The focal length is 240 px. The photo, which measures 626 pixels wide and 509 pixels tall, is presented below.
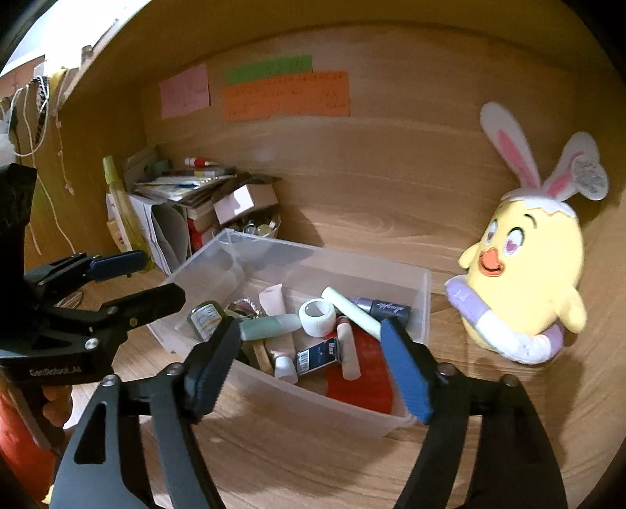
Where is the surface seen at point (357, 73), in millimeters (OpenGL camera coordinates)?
(61, 233, -231)

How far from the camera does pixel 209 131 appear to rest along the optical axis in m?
0.36

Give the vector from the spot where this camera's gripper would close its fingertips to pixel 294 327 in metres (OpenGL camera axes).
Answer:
(-0.017, -0.036, -0.126)

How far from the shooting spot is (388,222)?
0.33 meters

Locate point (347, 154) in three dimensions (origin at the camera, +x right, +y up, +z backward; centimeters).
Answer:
(5.2, 14.3, -30.4)

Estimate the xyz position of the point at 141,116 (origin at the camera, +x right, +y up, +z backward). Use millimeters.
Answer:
(-387, 333, -386)

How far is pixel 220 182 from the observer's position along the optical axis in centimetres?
33.7

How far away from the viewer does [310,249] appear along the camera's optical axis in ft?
0.89

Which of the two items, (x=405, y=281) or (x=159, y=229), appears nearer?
(x=405, y=281)

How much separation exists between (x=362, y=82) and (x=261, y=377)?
1.079ft

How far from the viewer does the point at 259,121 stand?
12.63 inches

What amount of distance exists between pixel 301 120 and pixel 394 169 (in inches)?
5.73

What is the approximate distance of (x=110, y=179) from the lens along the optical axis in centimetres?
27.1

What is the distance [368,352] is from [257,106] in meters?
0.36

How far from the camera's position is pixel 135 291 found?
1.083ft

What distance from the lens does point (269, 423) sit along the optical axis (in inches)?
7.15

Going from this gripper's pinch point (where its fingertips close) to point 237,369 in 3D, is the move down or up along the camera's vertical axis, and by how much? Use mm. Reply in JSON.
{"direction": "down", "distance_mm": 43}

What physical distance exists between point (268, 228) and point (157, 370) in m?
0.25

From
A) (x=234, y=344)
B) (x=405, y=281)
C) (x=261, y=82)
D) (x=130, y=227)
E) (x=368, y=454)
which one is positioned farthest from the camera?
(x=130, y=227)

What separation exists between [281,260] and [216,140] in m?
0.26

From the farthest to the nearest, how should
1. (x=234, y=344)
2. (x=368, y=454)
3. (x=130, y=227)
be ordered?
1. (x=130, y=227)
2. (x=368, y=454)
3. (x=234, y=344)

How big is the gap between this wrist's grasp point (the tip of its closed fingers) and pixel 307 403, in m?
0.06

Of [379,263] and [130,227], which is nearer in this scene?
[379,263]

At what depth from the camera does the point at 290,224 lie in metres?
0.40

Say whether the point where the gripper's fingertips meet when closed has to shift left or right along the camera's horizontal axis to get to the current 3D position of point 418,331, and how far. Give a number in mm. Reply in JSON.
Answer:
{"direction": "right", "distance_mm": 93}

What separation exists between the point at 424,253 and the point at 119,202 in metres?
0.49

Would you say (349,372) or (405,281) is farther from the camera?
(405,281)
